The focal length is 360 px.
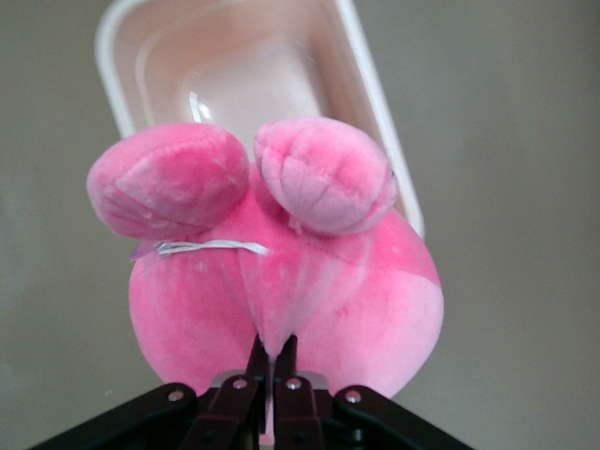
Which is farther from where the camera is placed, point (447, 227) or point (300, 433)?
point (447, 227)

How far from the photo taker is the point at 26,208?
48.6 centimetres

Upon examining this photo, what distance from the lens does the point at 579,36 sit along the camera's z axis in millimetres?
445

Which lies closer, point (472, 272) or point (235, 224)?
point (235, 224)

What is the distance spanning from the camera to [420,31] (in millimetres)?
451

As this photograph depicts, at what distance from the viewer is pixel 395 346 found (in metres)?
0.166

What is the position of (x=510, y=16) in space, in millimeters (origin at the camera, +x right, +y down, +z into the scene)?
(259, -261, 446)

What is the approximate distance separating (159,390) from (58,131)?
1.616 feet

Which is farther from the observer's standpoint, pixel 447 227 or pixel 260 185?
pixel 447 227

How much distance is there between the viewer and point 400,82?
456 millimetres

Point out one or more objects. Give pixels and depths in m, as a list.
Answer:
- toy [282, 272]: 0.161 m
- box [375, 123]: 0.328 m

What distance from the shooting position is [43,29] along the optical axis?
0.469 metres

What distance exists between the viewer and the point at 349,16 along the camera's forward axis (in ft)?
1.047

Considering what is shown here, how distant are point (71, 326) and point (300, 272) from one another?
1.552 feet

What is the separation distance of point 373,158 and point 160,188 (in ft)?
0.307

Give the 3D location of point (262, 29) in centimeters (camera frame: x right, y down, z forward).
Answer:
(-4.9, -24.6, 45.0)

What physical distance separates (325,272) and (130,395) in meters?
0.467

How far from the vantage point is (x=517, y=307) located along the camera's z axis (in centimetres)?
46.9
